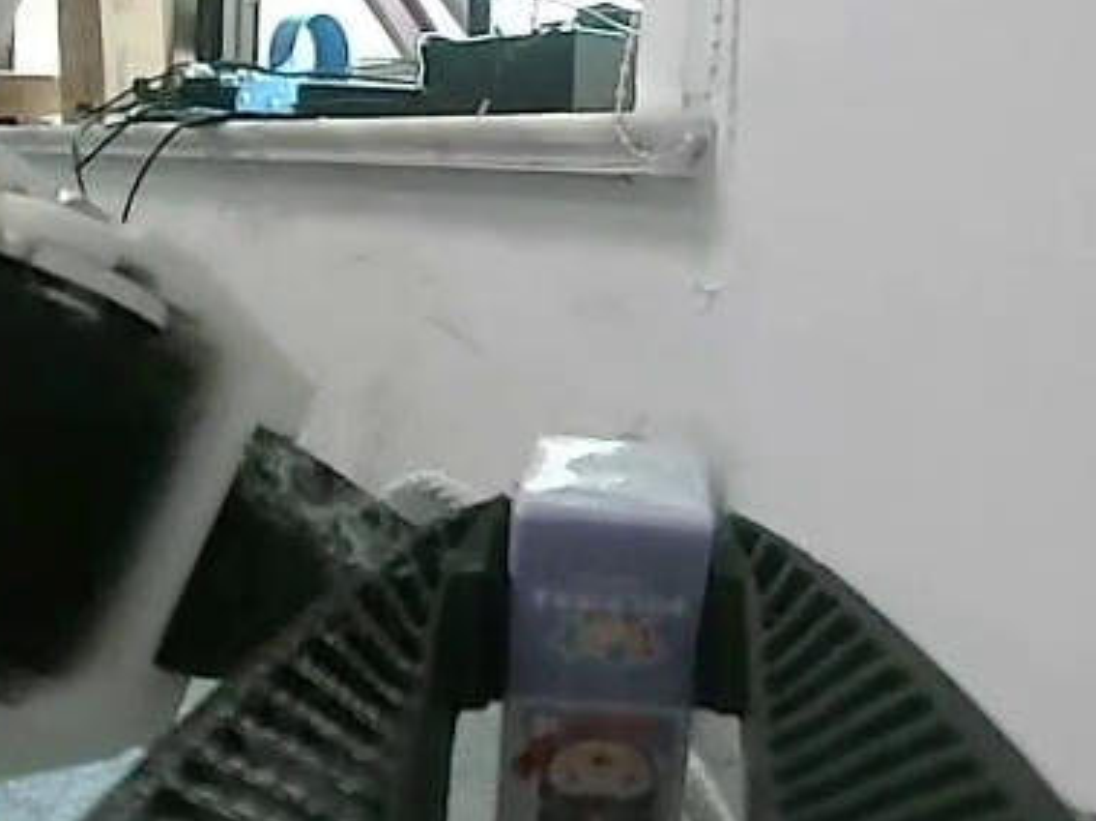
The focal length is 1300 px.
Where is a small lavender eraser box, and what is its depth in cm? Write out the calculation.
Position in the image: (601, 694)
Edge pixels: (504, 699), (692, 710)
Size in pixels = sqrt((692 - 504)**2 + (710 - 699)**2) = 188 px
True size ~ 1.7 cm
Distance from the camera = focal length * true size / size in pixels = 1300 * 1.7 / 188 = 11.8 cm
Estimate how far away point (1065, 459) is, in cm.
50.6
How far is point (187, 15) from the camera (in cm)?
152.3
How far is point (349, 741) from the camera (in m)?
0.092
